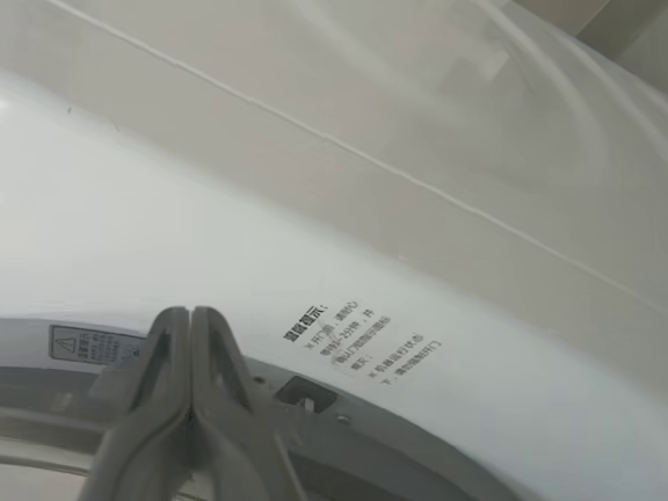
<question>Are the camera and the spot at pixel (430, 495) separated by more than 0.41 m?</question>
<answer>No.</answer>
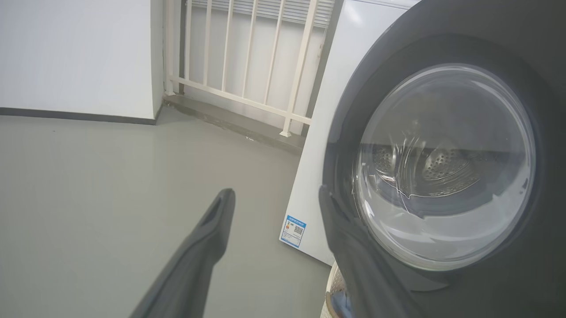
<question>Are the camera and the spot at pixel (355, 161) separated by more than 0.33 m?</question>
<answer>Yes.</answer>
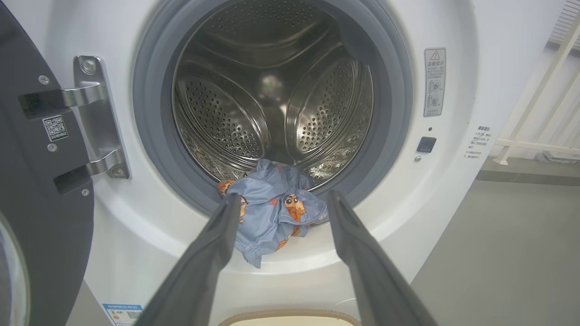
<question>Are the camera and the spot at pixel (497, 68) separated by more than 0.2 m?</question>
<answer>Yes.</answer>
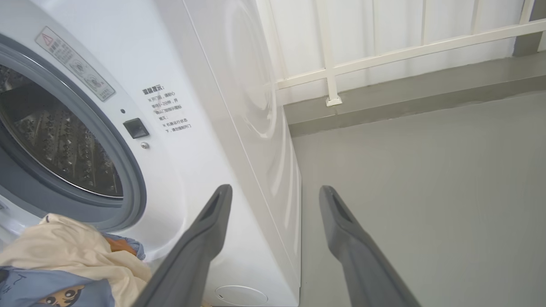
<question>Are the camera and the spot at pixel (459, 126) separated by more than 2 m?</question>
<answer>No.</answer>
